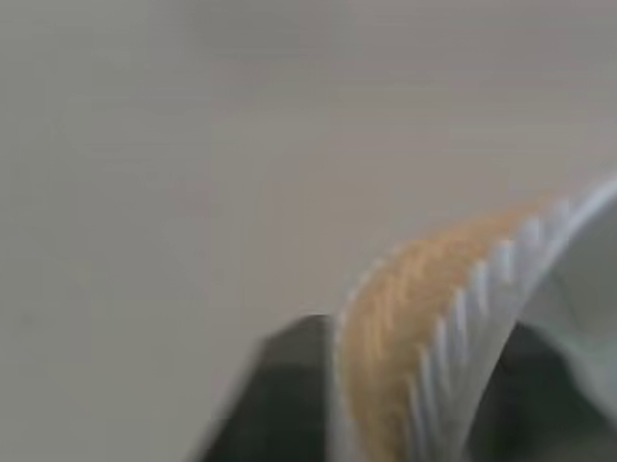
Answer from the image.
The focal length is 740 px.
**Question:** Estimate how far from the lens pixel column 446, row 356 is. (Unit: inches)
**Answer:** 2.8

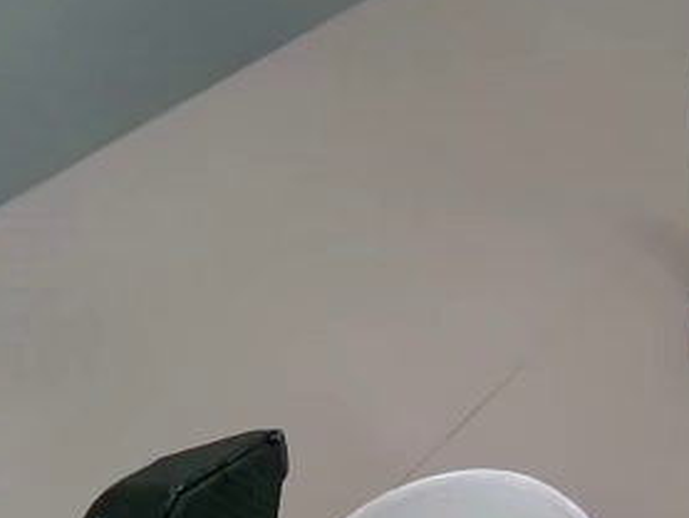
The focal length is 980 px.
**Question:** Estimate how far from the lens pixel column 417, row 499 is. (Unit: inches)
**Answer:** 9.2

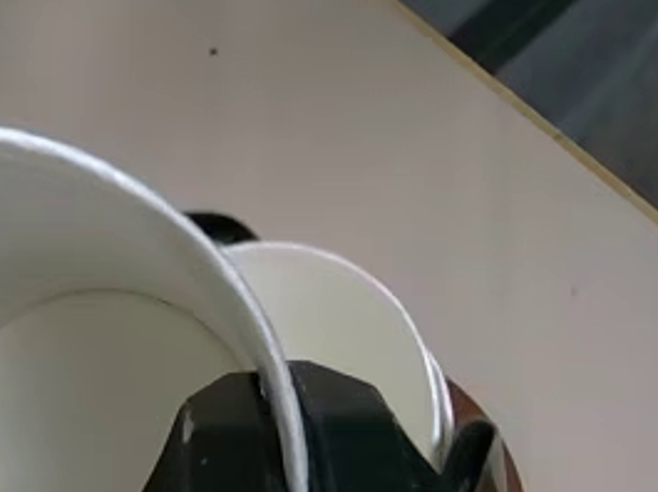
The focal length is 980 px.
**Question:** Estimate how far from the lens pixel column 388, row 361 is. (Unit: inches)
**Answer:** 7.6

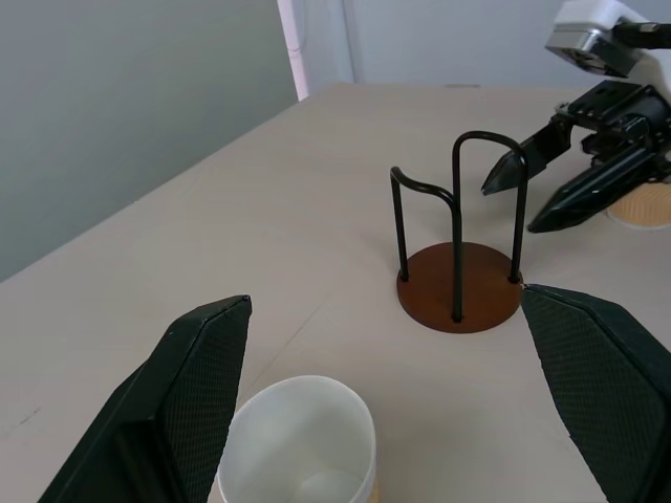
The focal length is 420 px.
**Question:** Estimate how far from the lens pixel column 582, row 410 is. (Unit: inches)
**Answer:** 3.1

